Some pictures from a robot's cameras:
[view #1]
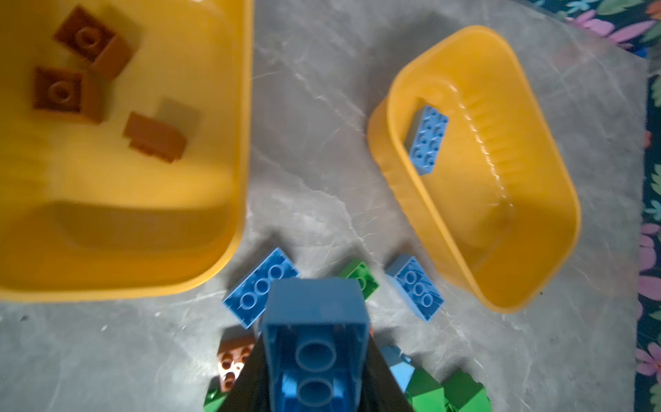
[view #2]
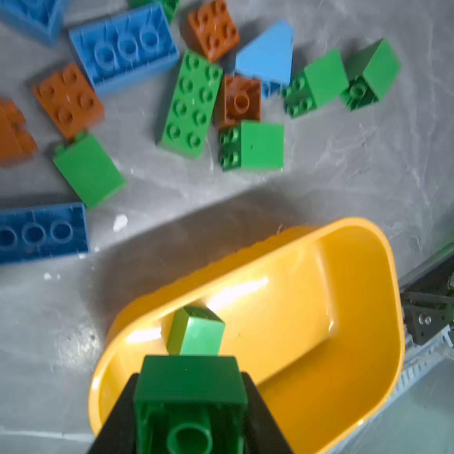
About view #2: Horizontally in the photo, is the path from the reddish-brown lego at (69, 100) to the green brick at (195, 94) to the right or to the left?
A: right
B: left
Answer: A
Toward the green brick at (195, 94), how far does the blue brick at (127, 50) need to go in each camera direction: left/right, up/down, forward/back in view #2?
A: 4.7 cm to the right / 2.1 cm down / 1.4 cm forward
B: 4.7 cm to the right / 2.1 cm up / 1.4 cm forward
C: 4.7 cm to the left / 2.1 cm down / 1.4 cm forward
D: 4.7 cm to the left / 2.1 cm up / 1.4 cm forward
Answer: A
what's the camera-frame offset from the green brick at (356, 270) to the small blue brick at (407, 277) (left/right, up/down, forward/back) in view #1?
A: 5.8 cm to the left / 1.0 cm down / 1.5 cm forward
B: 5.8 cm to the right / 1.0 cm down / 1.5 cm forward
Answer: B
